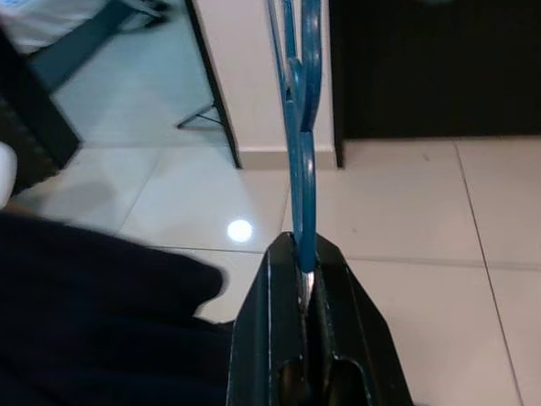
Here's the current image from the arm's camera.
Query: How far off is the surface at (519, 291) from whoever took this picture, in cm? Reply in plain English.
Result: In this image, the depth of the surface at (519, 291) is roughly 87.1 centimeters.
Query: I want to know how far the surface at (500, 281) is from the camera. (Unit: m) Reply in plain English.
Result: The surface at (500, 281) appears at a camera distance of 0.891 meters.
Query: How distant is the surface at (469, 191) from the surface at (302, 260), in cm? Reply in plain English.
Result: The actual distance between the surface at (302, 260) and the surface at (469, 191) is close to 114.3 centimeters.
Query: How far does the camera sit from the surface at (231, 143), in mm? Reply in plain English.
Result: Looking through the camera, the surface at (231, 143) is about 1263 millimeters away.
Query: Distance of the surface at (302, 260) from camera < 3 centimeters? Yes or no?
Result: no
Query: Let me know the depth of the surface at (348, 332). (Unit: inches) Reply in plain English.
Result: From the viewpoint of this photo, the surface at (348, 332) is 2.8 inches away.
